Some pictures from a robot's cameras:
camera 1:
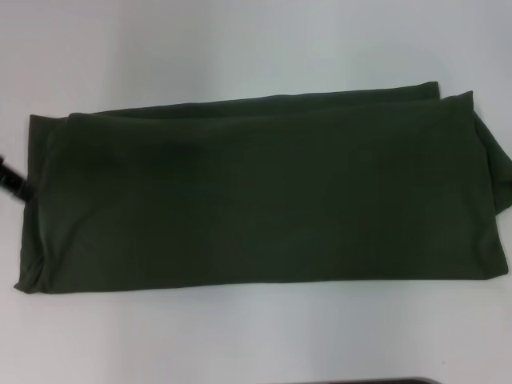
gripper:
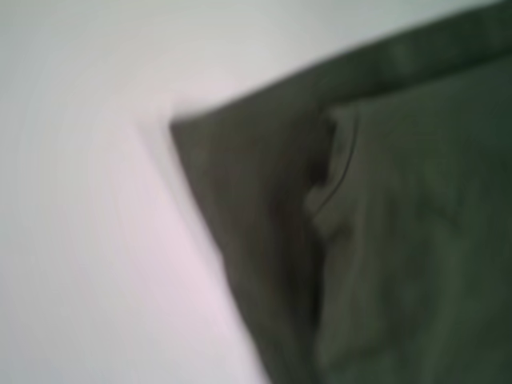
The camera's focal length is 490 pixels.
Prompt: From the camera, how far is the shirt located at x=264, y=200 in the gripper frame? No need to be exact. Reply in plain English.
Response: The shirt located at x=264, y=200 in the gripper frame is at a depth of 26 cm.

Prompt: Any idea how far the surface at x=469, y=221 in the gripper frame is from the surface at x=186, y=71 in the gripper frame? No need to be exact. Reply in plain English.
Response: The surface at x=186, y=71 in the gripper frame lies at a distance from the surface at x=469, y=221 in the gripper frame of about 18 cm.

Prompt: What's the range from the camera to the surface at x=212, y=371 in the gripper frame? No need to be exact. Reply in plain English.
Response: The surface at x=212, y=371 in the gripper frame is at a depth of 24 cm.

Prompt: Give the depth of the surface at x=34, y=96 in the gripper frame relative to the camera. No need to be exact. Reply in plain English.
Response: In camera coordinates, the surface at x=34, y=96 in the gripper frame has a depth of 24 cm.

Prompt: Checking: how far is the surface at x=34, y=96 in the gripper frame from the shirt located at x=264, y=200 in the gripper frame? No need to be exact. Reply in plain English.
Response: Between the surface at x=34, y=96 in the gripper frame and the shirt located at x=264, y=200 in the gripper frame, the distance is 12 cm.

